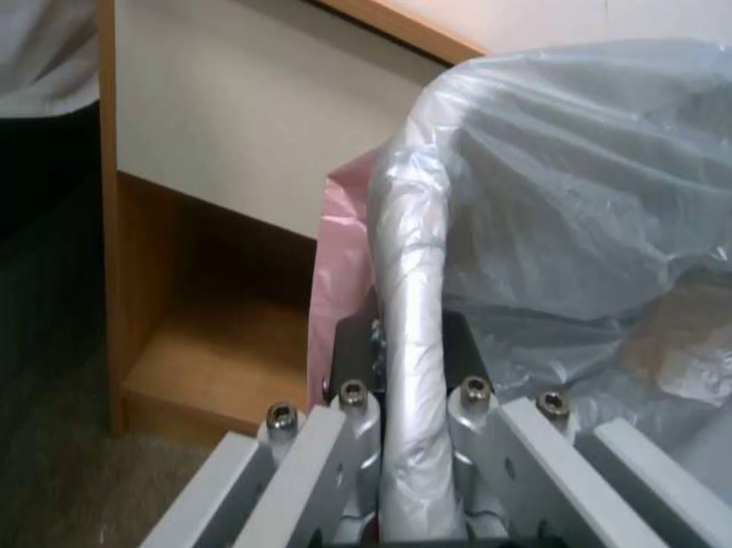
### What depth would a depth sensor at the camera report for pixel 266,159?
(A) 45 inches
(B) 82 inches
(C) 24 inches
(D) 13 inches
D

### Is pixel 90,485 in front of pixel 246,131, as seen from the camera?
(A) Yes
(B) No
B

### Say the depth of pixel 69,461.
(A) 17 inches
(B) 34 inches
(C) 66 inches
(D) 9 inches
A

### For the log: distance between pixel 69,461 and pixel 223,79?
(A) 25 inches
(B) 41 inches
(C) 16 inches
C

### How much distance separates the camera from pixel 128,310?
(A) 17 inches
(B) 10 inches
A

